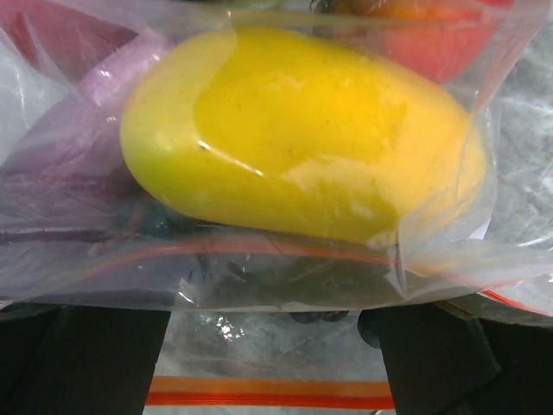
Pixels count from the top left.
Okay, the red-orange zip strip at column 268, row 393 versus the yellow lemon at column 302, row 138: which one's closer to the camera?
(A) the yellow lemon
(B) the red-orange zip strip
Answer: (A) the yellow lemon
Is it more than 6 centimeters from the camera to the point at column 131, row 347?
(A) No
(B) Yes
Answer: (B) Yes
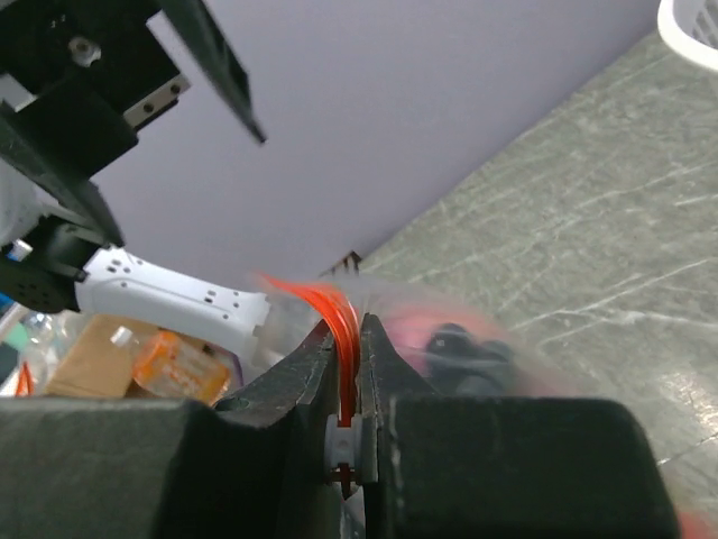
Okay, the point at column 610, row 121 versus the point at column 148, row 54: which one's closer to the camera?
(A) the point at column 610, row 121
(B) the point at column 148, row 54
Answer: (B) the point at column 148, row 54
Is it more than 40 centimeters from the camera to the point at column 293, row 155?
(A) Yes
(B) No
Answer: (A) Yes
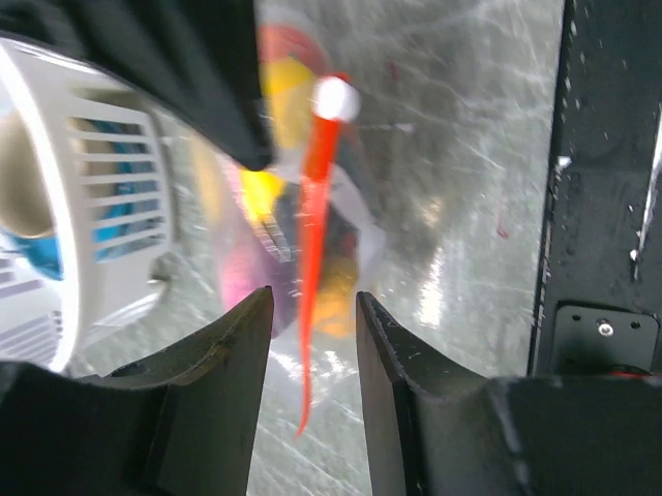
Okay, the point at column 73, row 33 versus the point at column 169, row 450: which one's closer to the camera?
(A) the point at column 169, row 450
(B) the point at column 73, row 33
Answer: (A) the point at column 169, row 450
Is it more than 7 centimeters from the camera to the point at column 249, row 43?
(A) No
(B) Yes
Answer: (B) Yes
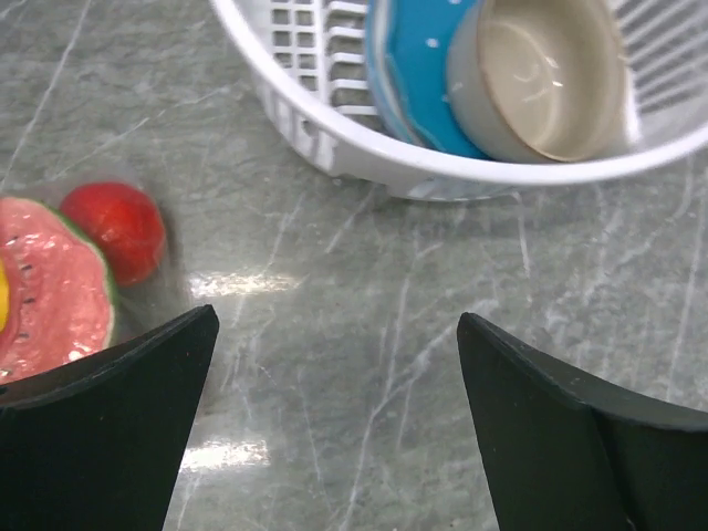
Okay, the white basket at column 441, row 166 versus the beige bowl at column 543, row 71: which one's closer to the camera?
(A) the white basket
(B) the beige bowl
Answer: (A) the white basket
Is it more than 50 centimeters from the camera to the pink green-rimmed slice at column 49, row 293?
(A) No
(B) Yes
Answer: (A) No
